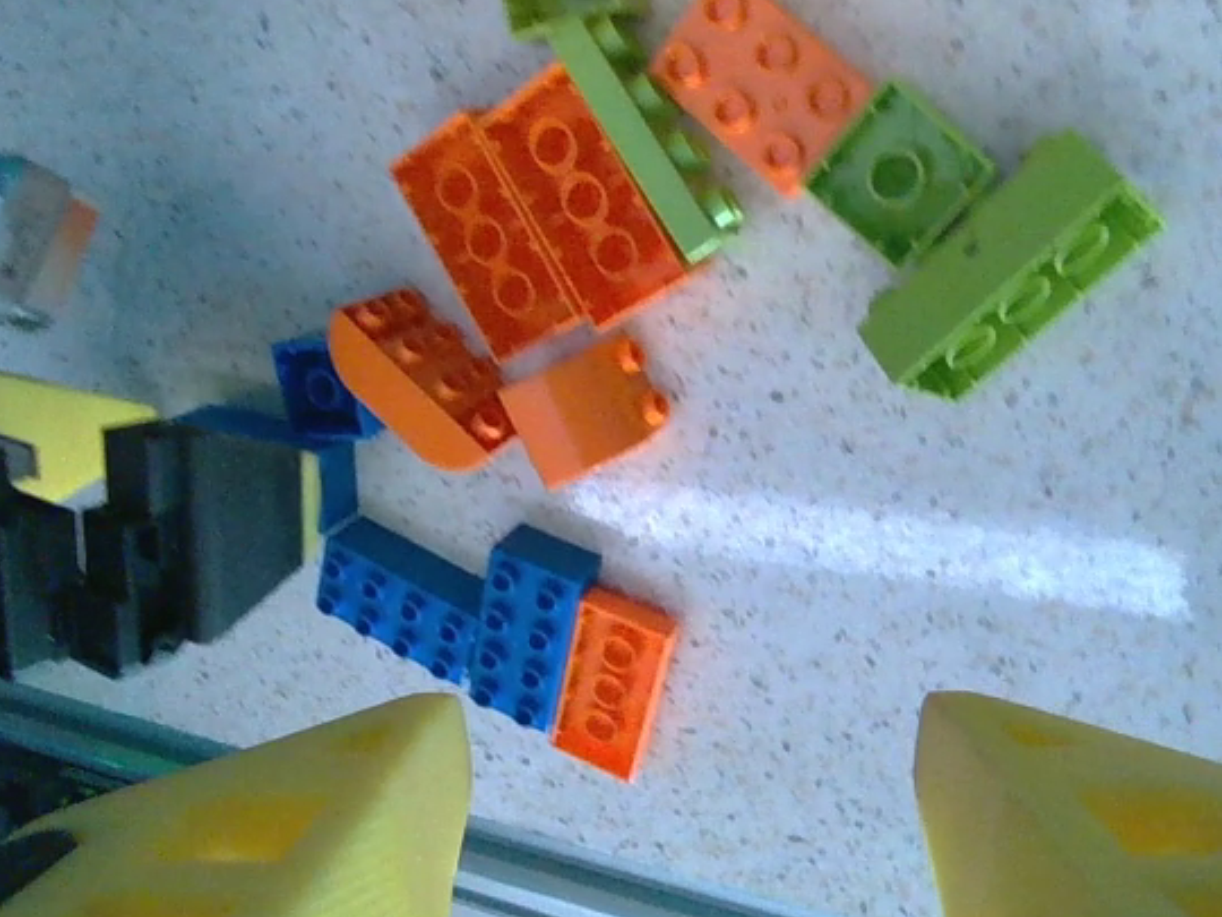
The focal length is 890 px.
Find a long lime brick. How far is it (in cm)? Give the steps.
Position in the image: (1048, 234)
Edges: (885, 368), (1116, 171)
Size in pixels = √((1116 - 885)² + (368 - 171)²) = 304 px
Physical size ≈ 6.2 cm
Depth = focal length × physical size / size in pixels = 890 × 6.2 / 304 = 18.2 cm
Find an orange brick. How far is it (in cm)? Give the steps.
Position in the image: (743, 64)
Edges: (687, 16), (833, 144)
Size in pixels = √((833 - 687)² + (144 - 16)²) = 194 px
Physical size ≈ 4.6 cm
Depth = focal length × physical size / size in pixels = 890 × 4.6 / 194 = 21.1 cm
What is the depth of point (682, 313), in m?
0.255
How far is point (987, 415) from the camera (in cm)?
23.3
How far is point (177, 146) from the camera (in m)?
0.300
